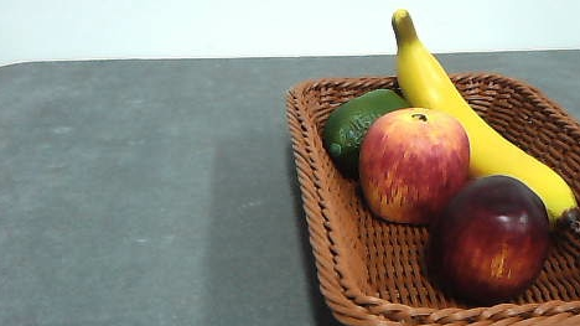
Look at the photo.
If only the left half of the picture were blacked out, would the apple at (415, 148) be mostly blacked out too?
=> No.
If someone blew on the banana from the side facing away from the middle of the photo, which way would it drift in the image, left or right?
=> Left.
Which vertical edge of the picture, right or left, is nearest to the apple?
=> Right.
